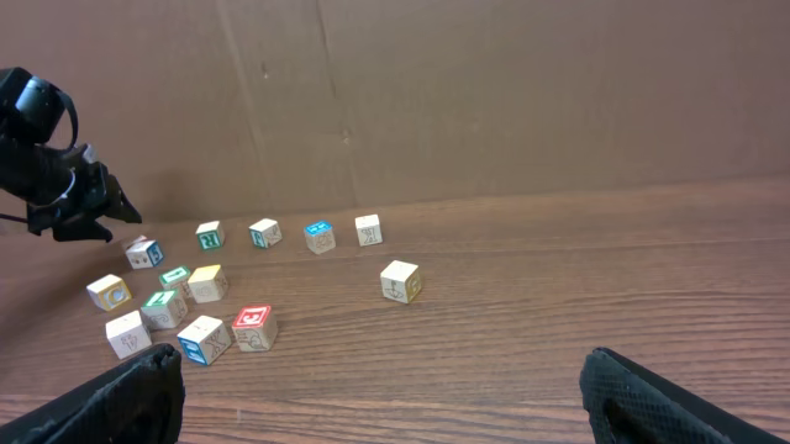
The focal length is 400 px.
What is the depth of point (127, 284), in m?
0.533
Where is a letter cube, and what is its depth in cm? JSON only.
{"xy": [204, 338], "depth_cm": 36.0}
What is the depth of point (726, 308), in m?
0.333
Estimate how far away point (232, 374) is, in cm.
35.2
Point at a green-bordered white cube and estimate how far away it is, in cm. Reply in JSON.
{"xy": [163, 308], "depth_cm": 41.7}
